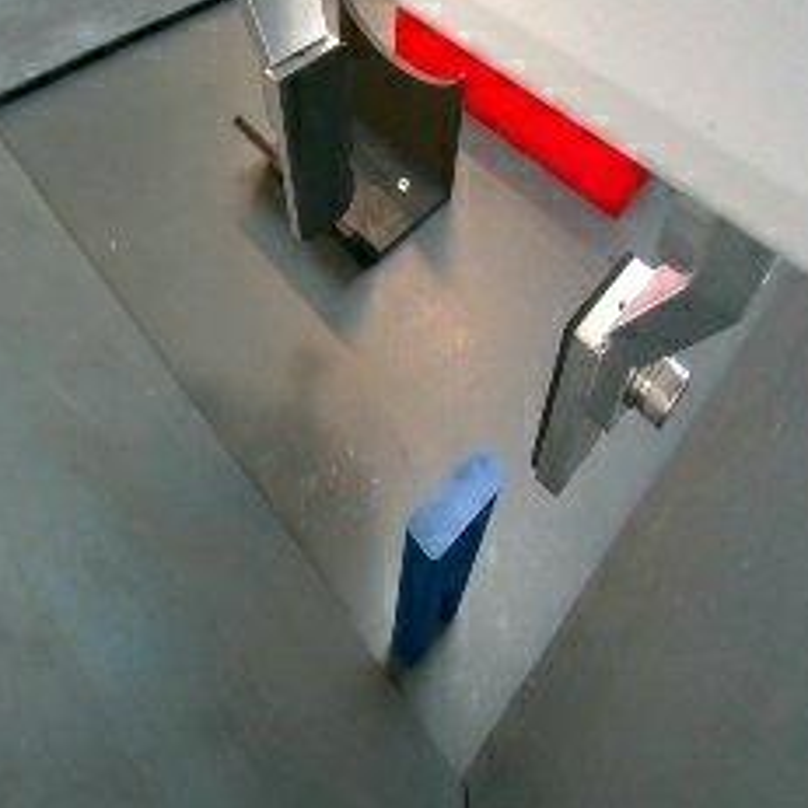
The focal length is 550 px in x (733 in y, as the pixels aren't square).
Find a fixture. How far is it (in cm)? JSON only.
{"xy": [372, 162], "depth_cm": 41.6}
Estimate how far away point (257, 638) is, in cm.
22.0
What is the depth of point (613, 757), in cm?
20.6
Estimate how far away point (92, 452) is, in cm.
23.4
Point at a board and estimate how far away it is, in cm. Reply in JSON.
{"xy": [526, 120], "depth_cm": 43.0}
